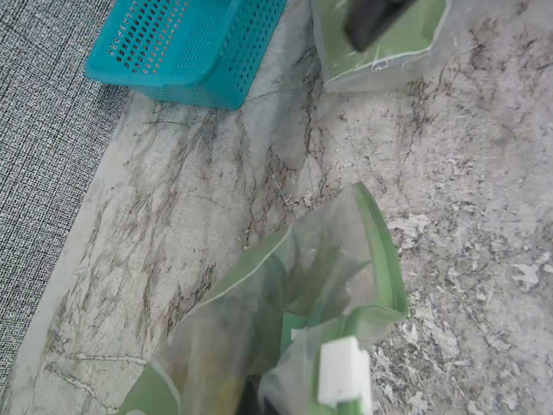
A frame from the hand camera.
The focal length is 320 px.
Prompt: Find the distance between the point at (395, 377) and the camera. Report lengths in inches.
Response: about 10.2 inches

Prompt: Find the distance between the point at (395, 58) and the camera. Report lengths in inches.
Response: about 10.9 inches

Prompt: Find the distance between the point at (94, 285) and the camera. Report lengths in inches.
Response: about 16.9 inches

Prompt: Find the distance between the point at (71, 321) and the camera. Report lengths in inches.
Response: about 16.7 inches

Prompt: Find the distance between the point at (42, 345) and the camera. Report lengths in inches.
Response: about 17.0 inches

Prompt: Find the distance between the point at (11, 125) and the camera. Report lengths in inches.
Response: about 18.5 inches

